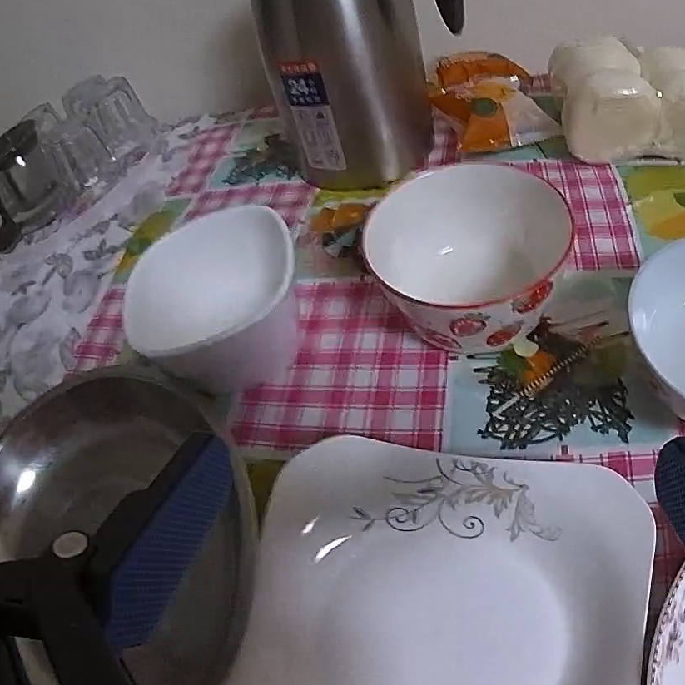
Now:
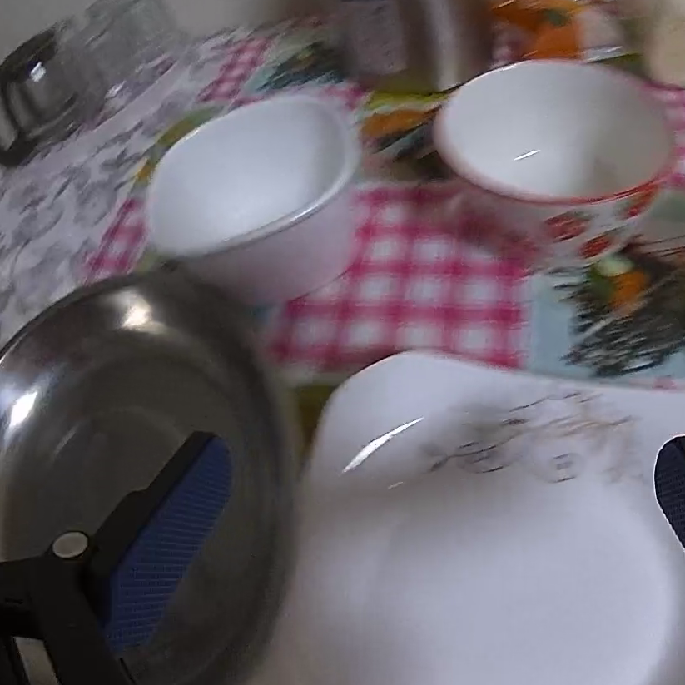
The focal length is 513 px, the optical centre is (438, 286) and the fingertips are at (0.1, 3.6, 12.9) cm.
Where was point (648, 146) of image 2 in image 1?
[553, 238]
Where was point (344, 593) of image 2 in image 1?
[297, 632]
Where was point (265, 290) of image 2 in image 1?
[227, 379]
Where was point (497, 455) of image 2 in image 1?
[417, 517]
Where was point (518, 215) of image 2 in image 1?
[431, 316]
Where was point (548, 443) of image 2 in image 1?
[458, 506]
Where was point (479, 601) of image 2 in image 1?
[405, 635]
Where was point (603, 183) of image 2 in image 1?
[508, 277]
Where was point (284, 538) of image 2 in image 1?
[244, 586]
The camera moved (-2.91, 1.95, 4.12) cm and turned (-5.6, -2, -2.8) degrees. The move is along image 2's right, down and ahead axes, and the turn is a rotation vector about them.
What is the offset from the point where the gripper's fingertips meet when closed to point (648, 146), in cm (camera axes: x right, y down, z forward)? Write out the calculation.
Match in image 1: (553, 238)
Lens distortion: too large to triangulate
Estimated depth: about 22.7 cm
Right of the camera: about 10.2 cm
Down from the camera: about -6.8 cm
Offset = (right, down, depth) - fingertips = (10.2, -6.8, 22.7) - (0.1, 3.6, 12.9) = (10.1, -10.4, 9.8) cm
Would closing now pinch that exact spot? no
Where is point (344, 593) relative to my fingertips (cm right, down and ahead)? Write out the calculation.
Match in image 1: (297, 632)
Lens distortion: too large to triangulate
Estimated depth: about 15.6 cm
Right of the camera: about -3.3 cm
Down from the camera: about 10.9 cm
Offset = (right, down, depth) - fingertips = (-3.3, 10.9, 15.6) - (0.1, 3.6, 12.9) = (-3.4, 7.3, 2.7) cm
Would closing now pinch that exact spot? no
